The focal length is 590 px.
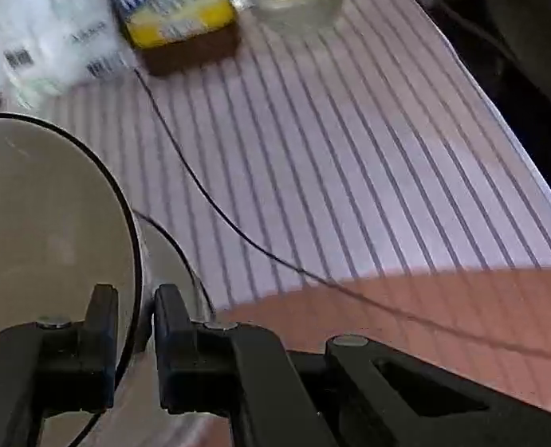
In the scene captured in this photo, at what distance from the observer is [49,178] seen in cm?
16.8

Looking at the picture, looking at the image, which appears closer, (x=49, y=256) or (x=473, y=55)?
(x=49, y=256)

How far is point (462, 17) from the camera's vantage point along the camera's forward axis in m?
0.47

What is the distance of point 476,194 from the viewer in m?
0.31

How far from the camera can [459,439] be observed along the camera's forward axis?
0.224 ft

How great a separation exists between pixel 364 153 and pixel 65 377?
10.83 inches

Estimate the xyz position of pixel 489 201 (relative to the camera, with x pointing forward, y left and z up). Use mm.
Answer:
(306, -116, 10)

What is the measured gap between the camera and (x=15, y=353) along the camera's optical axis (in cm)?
8.4

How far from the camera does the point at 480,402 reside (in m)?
0.08

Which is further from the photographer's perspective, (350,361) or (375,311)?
(375,311)

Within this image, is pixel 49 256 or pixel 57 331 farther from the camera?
pixel 49 256

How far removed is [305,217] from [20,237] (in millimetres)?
175

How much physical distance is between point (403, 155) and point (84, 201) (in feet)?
0.71

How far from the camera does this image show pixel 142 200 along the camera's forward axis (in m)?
0.35

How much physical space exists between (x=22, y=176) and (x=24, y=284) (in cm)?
3.6

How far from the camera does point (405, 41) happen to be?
39.3 centimetres

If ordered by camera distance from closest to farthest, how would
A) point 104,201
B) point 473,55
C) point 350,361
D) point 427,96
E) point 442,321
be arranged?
1. point 350,361
2. point 104,201
3. point 442,321
4. point 427,96
5. point 473,55

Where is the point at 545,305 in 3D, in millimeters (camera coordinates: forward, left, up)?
(265, -131, -41)

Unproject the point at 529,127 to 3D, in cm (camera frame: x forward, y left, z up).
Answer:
(34.9, -16.3, 5.5)

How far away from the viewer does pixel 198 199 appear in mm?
346

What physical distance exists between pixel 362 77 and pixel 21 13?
0.795 ft

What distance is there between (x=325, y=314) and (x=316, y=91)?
158 mm

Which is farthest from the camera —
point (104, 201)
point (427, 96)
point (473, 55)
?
point (473, 55)
